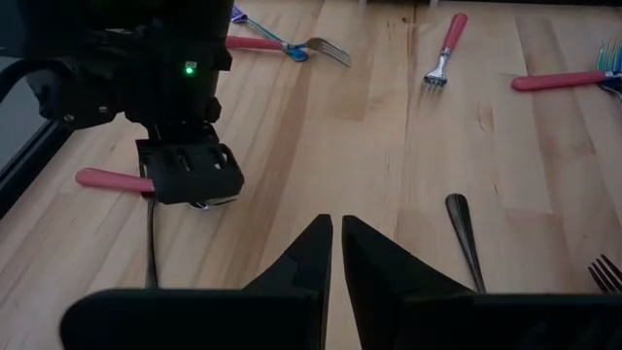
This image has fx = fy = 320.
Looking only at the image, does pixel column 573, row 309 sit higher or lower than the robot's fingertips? lower
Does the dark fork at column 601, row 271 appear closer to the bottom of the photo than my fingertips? yes
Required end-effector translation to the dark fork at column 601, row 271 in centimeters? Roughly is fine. right by 21 centimeters, down by 10 centimeters, forward by 11 centimeters
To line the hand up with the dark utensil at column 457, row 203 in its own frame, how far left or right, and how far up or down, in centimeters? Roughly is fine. right by 12 centimeters, down by 6 centimeters
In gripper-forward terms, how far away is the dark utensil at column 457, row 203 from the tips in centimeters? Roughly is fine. about 17 centimeters
